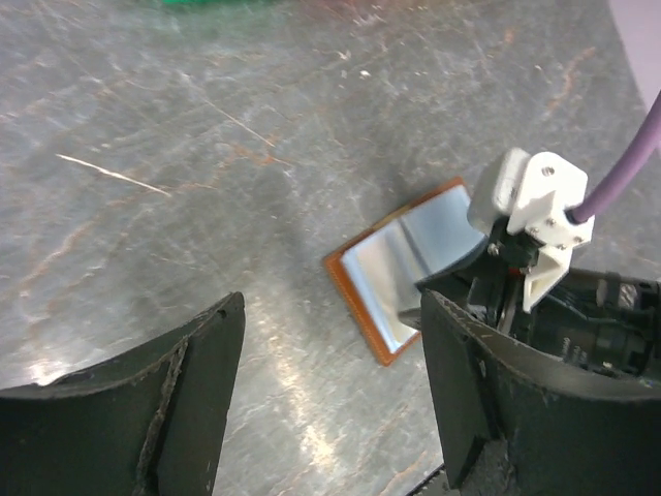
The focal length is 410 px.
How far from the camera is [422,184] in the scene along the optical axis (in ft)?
1.265

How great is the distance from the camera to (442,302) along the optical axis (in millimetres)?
128

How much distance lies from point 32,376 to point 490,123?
0.456 m

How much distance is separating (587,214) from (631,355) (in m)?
0.097

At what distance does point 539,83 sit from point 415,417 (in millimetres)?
423

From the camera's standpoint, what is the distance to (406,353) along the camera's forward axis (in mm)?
351

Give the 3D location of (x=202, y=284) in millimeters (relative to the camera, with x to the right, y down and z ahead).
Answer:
(-93, 25, 281)

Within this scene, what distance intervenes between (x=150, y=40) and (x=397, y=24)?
236 millimetres

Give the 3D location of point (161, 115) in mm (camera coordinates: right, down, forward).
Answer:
(-123, -94, 283)

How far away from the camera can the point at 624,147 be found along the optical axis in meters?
0.571

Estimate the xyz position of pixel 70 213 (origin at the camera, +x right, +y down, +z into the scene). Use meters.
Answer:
(-0.166, -0.022, 0.250)

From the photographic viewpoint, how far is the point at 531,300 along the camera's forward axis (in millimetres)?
217

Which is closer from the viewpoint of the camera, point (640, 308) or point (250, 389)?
point (640, 308)

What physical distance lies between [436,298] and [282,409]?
0.669 feet

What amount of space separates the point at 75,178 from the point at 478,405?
26.9cm

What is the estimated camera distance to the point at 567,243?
0.180 metres

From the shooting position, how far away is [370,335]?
33.0 centimetres

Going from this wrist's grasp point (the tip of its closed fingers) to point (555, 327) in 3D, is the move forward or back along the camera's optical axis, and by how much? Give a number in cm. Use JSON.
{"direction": "forward", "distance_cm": 8.1}

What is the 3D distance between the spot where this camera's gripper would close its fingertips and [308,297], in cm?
16.9

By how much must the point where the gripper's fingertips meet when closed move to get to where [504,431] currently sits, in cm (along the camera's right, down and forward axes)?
(3.4, 1.5, -7.4)

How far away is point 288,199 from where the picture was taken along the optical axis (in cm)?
31.9

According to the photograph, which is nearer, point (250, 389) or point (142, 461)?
point (142, 461)

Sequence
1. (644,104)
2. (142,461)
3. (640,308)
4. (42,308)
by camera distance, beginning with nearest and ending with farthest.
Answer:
(142,461) < (640,308) < (42,308) < (644,104)

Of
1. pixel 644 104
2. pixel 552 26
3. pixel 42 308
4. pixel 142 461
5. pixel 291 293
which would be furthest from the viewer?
pixel 644 104

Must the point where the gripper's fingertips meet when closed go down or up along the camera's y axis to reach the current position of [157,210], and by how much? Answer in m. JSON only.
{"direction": "up", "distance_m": 0.046}

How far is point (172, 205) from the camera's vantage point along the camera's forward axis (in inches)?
10.97

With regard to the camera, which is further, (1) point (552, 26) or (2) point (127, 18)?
(1) point (552, 26)
